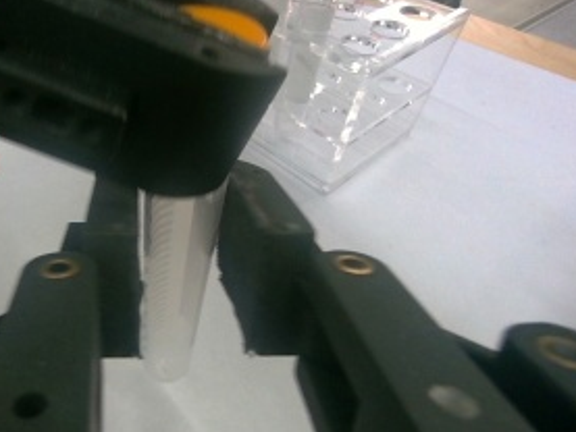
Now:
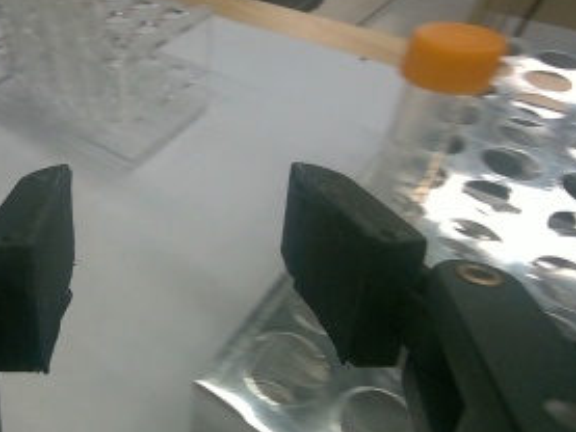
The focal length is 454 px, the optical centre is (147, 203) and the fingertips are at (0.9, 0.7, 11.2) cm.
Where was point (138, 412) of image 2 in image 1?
out of view
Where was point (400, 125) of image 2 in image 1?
out of view
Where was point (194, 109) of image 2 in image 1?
[399, 132]
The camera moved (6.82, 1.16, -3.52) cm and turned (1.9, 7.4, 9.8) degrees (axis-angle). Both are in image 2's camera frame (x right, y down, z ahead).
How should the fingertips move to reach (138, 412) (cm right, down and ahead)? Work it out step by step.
Same point in image 1: out of view, so can't triangulate
Depth by eye ≈ 17.6 cm
Right of the camera = (x − centre x) × depth / focal length = (138 − 147) × 17.6 / 454 = -0.3 cm
Down from the camera = (y − centre y) × depth / focal length = (412 − 203) × 17.6 / 454 = 8.1 cm
From the fingertips = (right, down, depth) − fingertips = (-0.3, 8.1, 17.6) − (0.9, 0.7, 11.2) = (-1.2, 7.4, 6.4) cm
Between the fingers? no
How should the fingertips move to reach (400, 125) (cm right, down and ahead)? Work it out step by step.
Same point in image 1: out of view, so can't triangulate
Depth by eye ≈ 12.6 cm
Right of the camera = (x − centre x) × depth / focal length = (400 − 147) × 12.6 / 454 = 7.0 cm
Down from the camera = (y − centre y) × depth / focal length = (125 − 203) × 12.6 / 454 = -2.2 cm
From the fingertips = (right, down, depth) − fingertips = (7.0, -2.2, 12.6) − (0.9, 0.7, 11.2) = (6.1, -2.9, 1.4) cm
Between the fingers? no
